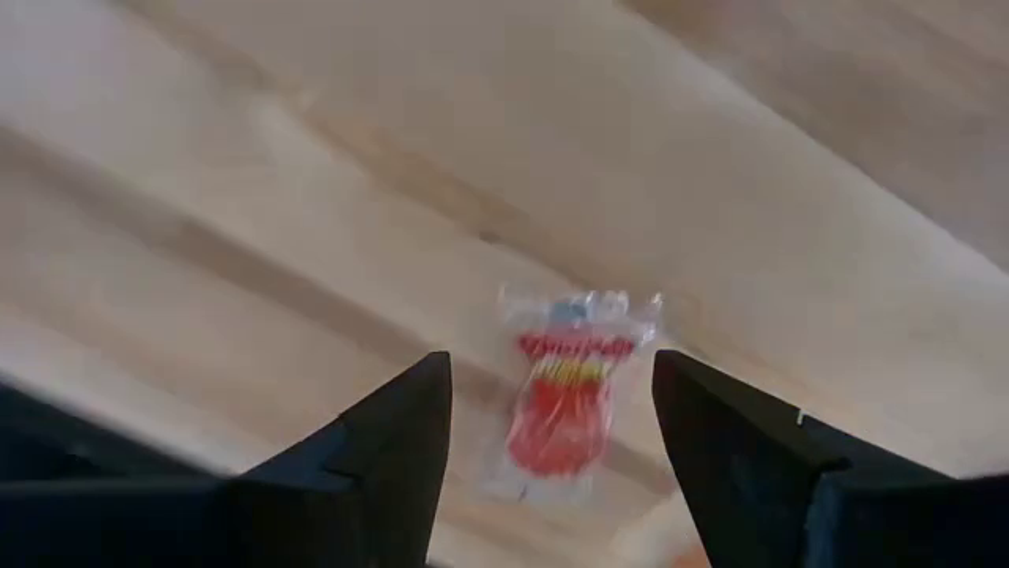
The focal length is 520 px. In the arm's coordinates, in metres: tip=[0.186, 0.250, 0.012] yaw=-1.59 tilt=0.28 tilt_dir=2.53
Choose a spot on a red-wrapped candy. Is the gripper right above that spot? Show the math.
Red-wrapped candy: at (562, 401)
Going straight down, the gripper lands at: (568, 340)
Error right in the picture ≈ -0.001 m
Error up in the picture ≈ -0.019 m
Picture right, in the arm's axes = (cos(yaw), sin(yaw)) = (cos(-1.59), sin(-1.59)) = (-0.019, -1.000)
Picture up, in the arm's axes = (-sin(yaw), cos(yaw)) = (1.000, -0.019)
Move = error right × picture right + error up × picture up = -0.001 × (-0.019, -1.000) + (-0.019) × (1.000, -0.019) = (-0.019, 0.001) m
New position = tip + move = (0.186, 0.250) + (-0.019, 0.001) = (0.167, 0.251) m
Length of the move = √((-0.019)² + 0.001²) = 0.019 m
Lined up (within 0.02 m)? 0.019 < 0.02, so yes
